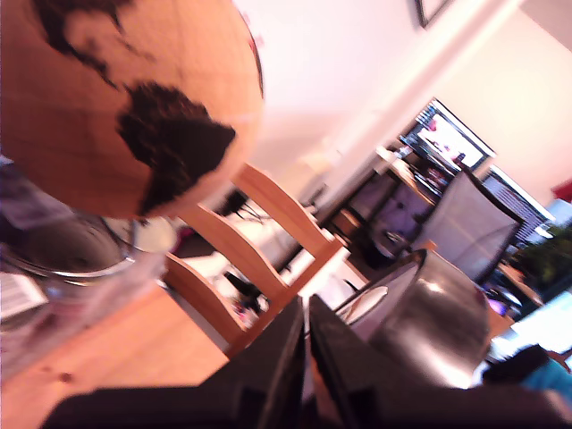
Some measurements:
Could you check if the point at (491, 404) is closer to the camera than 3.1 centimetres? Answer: No
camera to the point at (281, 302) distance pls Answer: It's 82.9 centimetres away.
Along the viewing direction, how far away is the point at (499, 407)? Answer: Estimated at 5.3 centimetres.
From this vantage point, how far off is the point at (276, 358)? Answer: 9.0 centimetres.
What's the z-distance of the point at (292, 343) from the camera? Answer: It's about 10.0 centimetres away.
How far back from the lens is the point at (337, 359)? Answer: I'd estimate 8.9 centimetres.
